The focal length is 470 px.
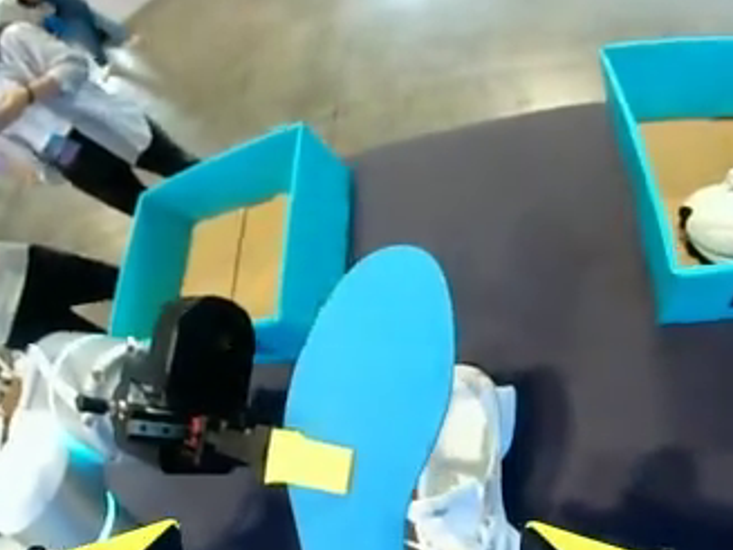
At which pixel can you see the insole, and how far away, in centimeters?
[368, 414], 21.8 centimeters

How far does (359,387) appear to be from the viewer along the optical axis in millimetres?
227

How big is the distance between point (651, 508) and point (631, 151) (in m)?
0.382

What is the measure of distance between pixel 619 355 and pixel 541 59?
1.625 metres

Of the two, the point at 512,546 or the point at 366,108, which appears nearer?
the point at 512,546

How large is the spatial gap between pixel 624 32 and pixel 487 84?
2.169ft

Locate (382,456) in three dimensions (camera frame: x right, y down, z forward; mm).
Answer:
(8, 83, 206)

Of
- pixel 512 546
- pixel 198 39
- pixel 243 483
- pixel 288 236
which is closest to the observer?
pixel 512 546

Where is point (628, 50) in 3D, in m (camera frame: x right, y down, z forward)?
(0.305, -0.280, 0.454)

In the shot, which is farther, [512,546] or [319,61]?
[319,61]

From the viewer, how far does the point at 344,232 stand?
27.34 inches

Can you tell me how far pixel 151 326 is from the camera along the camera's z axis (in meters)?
0.768

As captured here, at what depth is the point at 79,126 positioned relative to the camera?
1151 mm

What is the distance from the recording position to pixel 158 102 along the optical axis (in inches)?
126.95

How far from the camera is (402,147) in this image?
0.730m

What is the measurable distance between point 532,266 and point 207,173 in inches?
20.60

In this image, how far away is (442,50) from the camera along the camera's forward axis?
76.97 inches

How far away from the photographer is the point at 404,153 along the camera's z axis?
722 mm
